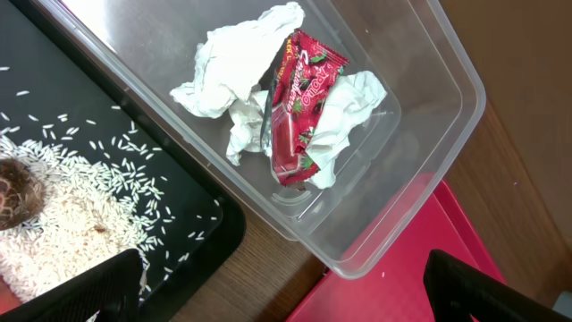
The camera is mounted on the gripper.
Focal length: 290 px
To center the gripper on the red wrapper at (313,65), go left or right?
Answer:
right
How do I reposition the tool tip sideways and up or down so it's aimed at the black tray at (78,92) in m? Count right and up as positive.
Answer:
(-0.151, 0.026)
how far do the fingers have to go forward to get to the black tray
Use m.
Answer:
0.139
Where does the red wrapper lie vertically with respect to the gripper's line of approach, according to the wrist camera in m? Use signs: + is up.
Answer:
0.038
Tell me how much farther the gripper must advance to line up with the red wrapper. Use m.
Answer:
0.181
